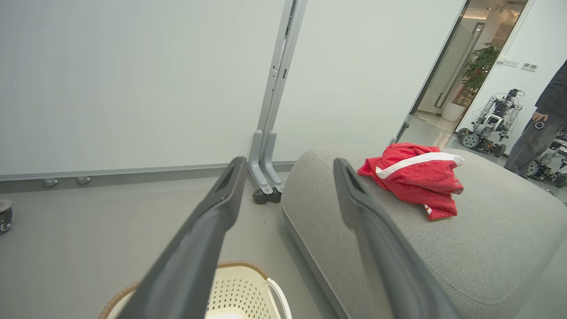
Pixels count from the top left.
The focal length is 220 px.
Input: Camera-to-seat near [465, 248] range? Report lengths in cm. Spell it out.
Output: Thirty-eight centimetres.
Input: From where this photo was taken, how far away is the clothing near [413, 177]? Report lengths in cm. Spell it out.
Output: Forty-one centimetres.
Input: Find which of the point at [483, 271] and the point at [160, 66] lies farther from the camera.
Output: The point at [160, 66].
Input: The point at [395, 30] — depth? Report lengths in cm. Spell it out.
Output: Ninety-nine centimetres.
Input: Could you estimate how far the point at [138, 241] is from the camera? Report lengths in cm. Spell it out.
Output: Fifty-nine centimetres.
